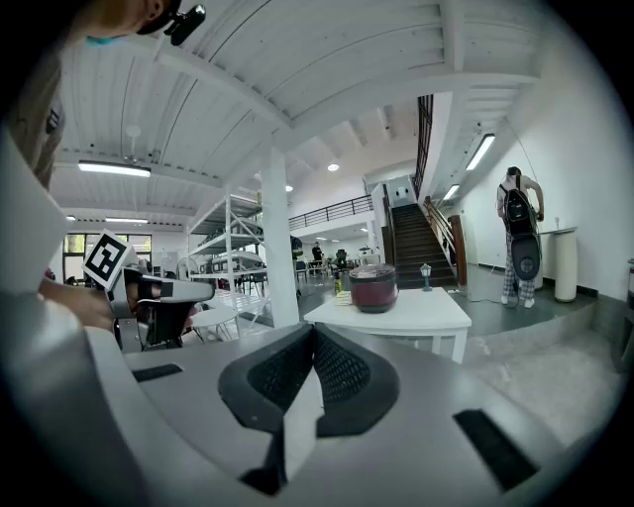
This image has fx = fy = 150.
- distance camera to the point at (x=277, y=236): 5.9 feet
- the point at (x=280, y=168) z distance from camera: 6.2 feet
- depth at the point at (x=341, y=181): 25.2 feet
- the point at (x=341, y=181) to the point at (x=375, y=137) dist: 9.5 feet
- distance the point at (x=208, y=142) to the point at (x=339, y=139): 21.0 feet
- distance camera to the point at (x=208, y=142): 5.3 feet
- point-to-point distance the point at (x=368, y=211)–the point at (x=280, y=168): 19.3 feet
